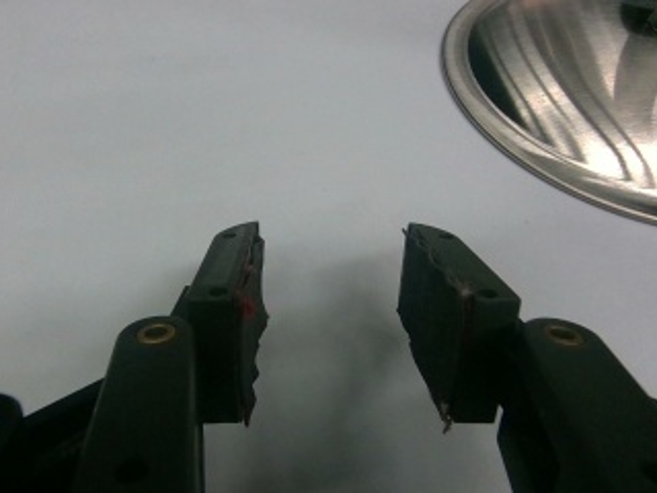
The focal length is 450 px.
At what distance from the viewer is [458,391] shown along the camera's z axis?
0.230ft

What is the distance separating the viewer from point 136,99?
0.525 feet

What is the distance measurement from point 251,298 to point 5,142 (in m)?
0.13

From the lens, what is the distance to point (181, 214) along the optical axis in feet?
0.43

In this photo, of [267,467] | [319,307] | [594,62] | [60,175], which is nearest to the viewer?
[267,467]

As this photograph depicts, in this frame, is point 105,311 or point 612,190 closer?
point 105,311

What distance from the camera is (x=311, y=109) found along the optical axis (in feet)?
0.53

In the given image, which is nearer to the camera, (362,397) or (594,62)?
(362,397)

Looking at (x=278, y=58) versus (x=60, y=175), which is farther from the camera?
(x=278, y=58)

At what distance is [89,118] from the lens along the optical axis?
0.505 feet

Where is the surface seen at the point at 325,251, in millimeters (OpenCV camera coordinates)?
(-1, 1, 128)

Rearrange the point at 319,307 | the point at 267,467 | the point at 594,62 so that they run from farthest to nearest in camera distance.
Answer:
the point at 594,62
the point at 319,307
the point at 267,467

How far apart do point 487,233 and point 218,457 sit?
0.310ft

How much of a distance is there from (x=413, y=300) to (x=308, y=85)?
0.364 ft

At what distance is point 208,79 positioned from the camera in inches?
6.62

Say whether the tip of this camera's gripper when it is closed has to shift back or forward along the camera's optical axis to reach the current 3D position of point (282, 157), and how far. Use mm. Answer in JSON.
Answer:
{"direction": "forward", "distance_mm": 35}

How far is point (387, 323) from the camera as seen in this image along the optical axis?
11.7 cm

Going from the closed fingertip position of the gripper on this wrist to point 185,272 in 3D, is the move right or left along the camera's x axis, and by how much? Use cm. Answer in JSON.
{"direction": "left", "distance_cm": 4.0}

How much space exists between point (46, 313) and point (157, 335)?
0.07m

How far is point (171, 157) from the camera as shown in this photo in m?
0.14

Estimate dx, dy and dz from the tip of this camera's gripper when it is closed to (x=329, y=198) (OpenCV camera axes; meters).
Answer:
(0.000, -0.017, 0.027)

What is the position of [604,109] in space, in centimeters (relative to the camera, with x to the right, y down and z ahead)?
(9.2, -4.6, 15.7)

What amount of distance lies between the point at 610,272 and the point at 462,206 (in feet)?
0.14

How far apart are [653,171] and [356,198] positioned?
9.2 cm

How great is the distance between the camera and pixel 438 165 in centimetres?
14.9

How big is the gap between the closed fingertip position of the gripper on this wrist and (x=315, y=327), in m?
0.02

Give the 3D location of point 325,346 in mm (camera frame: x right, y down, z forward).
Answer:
(-1, 25, 112)
